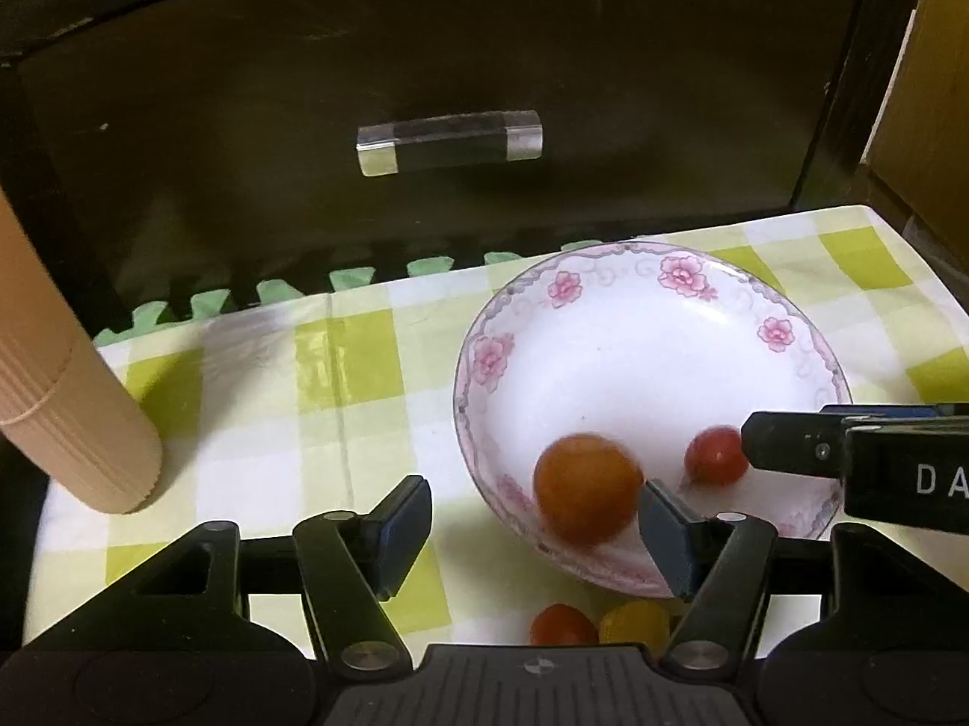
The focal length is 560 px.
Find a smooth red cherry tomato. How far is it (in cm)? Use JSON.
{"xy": [715, 454], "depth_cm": 23.0}
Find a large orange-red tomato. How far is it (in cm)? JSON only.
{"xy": [585, 487], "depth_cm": 20.8}
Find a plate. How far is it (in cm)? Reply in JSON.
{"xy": [636, 304], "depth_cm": 29.6}
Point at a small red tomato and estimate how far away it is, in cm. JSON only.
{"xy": [563, 625], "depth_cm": 19.1}
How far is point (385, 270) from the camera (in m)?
0.33
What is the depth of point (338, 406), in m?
0.27
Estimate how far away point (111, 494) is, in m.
0.20
